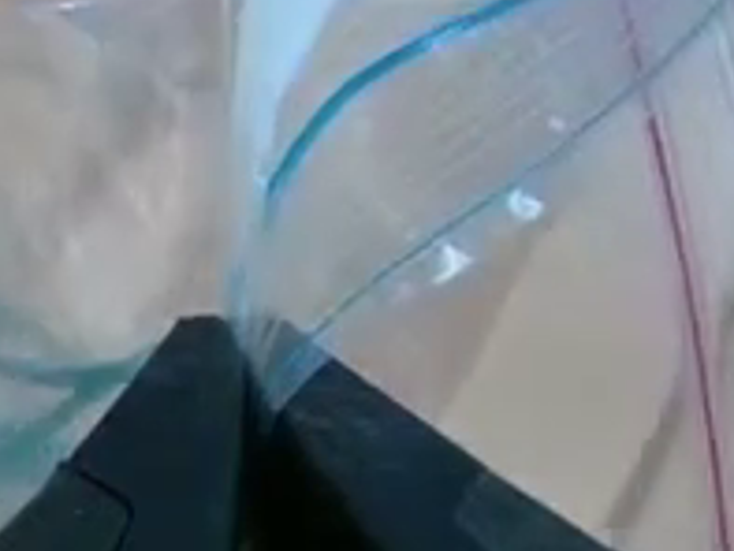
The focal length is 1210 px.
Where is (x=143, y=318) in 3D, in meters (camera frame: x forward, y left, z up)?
(0.267, 0.050, -0.010)

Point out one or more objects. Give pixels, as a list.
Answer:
- clear plastic bag (1, 195)

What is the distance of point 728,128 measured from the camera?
1.277ft

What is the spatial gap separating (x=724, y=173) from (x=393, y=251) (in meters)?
0.12

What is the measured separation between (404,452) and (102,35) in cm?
24.5

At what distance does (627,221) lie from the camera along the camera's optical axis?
13.91 inches

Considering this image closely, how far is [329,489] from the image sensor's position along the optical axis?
74 millimetres

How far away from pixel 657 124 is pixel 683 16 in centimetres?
5.1

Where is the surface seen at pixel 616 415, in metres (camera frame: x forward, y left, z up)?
(0.320, -0.058, -0.033)

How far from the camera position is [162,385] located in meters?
0.09

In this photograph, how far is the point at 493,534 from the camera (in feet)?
0.23

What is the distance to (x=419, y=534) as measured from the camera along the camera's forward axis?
6.9 cm

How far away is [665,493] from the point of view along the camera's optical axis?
31.4 cm

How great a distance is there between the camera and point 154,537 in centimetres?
6.5
